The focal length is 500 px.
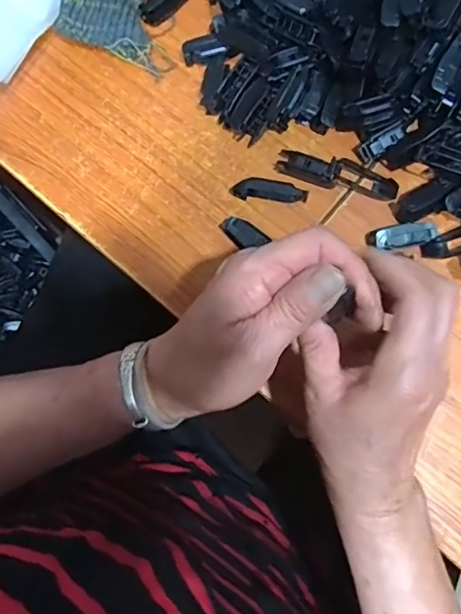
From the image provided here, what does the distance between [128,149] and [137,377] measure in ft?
0.681

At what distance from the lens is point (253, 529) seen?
41.3cm

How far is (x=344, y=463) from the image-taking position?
27.2cm

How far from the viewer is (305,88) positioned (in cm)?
37.0

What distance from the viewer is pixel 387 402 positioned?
255mm

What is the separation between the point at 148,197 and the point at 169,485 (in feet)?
0.736

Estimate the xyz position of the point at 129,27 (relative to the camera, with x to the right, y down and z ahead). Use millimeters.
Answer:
(-83, -228, 395)

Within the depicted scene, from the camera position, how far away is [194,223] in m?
0.383

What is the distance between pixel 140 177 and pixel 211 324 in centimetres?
19.0

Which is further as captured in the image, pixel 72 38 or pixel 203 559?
pixel 72 38

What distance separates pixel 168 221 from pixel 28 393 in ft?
0.524

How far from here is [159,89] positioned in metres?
0.405

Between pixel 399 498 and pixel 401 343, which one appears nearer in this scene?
pixel 401 343

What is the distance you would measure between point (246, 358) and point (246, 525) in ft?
0.724

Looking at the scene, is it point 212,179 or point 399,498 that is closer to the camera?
point 399,498

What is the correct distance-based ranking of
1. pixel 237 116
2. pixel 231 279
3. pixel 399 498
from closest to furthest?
pixel 231 279, pixel 399 498, pixel 237 116

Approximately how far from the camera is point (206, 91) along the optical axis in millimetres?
385

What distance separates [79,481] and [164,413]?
13.1 centimetres

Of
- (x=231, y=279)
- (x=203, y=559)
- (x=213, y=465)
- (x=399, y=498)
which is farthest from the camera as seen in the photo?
(x=213, y=465)

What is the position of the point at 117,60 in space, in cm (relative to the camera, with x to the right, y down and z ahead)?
(-9.5, -20.8, 41.1)

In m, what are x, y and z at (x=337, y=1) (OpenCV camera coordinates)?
(0.078, -0.223, 0.344)

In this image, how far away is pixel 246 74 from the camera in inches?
14.78

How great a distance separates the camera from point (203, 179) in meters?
0.389
